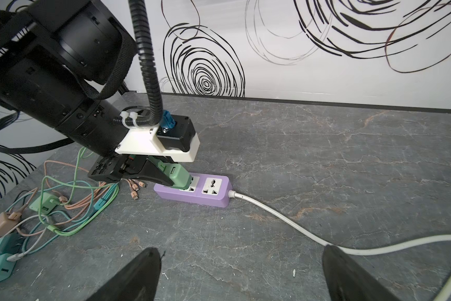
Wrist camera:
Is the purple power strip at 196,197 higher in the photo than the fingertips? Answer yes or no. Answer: Yes
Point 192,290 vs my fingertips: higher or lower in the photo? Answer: Lower
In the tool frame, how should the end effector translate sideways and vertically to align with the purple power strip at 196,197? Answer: Left: 8.1 cm; down: 13.2 cm
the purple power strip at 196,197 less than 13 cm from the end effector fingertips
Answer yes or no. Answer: No
